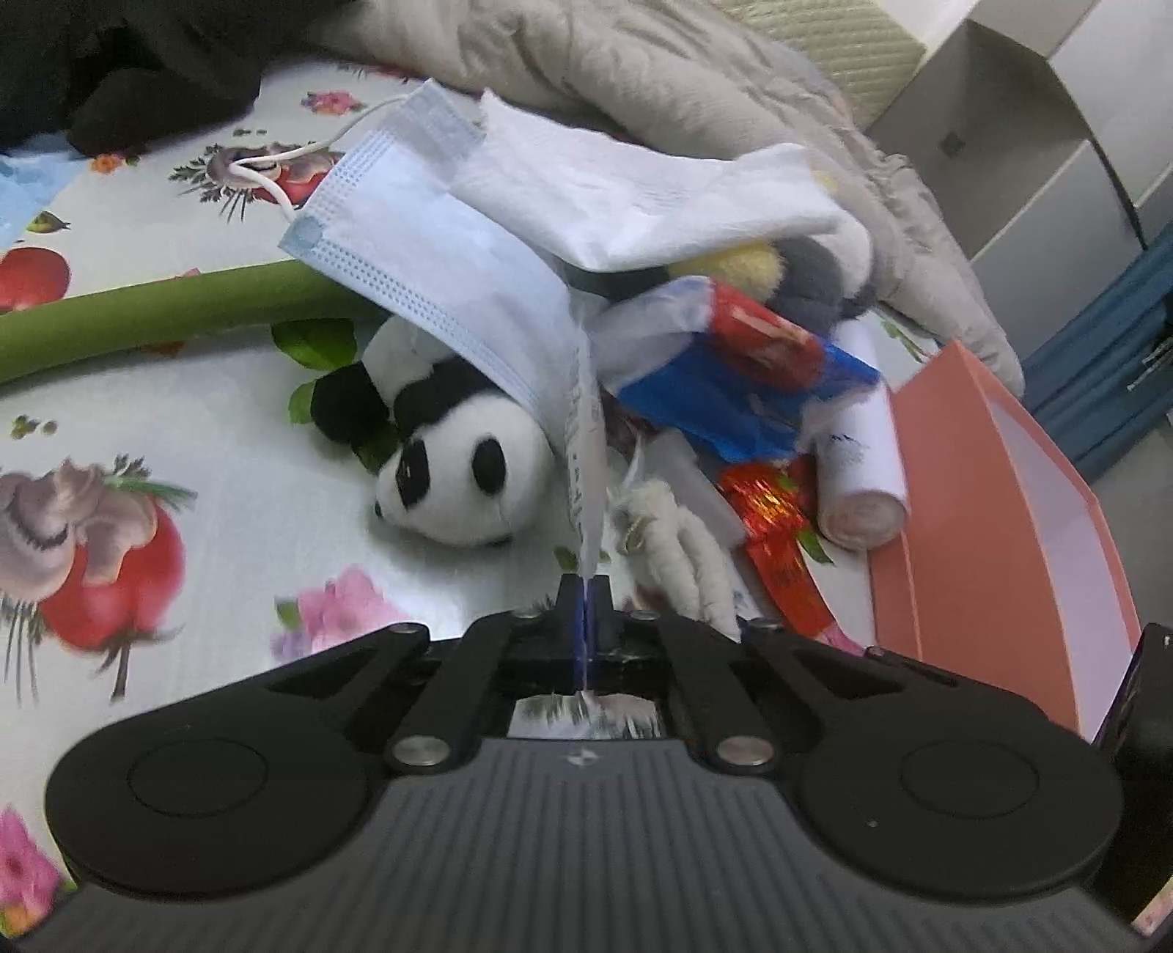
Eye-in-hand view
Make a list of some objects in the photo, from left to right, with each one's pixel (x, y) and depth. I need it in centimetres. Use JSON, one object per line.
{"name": "blue face mask", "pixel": [386, 225], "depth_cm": 16.2}
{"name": "panda plush toy", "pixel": [471, 466], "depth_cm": 17.1}
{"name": "white tissue", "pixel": [594, 201], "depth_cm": 23.0}
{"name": "beige quilt", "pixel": [681, 77], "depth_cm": 46.2}
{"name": "blue plastic wrapper", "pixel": [699, 357], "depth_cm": 22.5}
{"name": "red candy wrapper", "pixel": [759, 344], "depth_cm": 21.3}
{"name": "red candy wrapper", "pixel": [776, 505], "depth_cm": 28.5}
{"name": "gray yellow plush toy", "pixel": [816, 283], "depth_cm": 26.7}
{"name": "pink box", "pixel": [1005, 570], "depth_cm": 22.2}

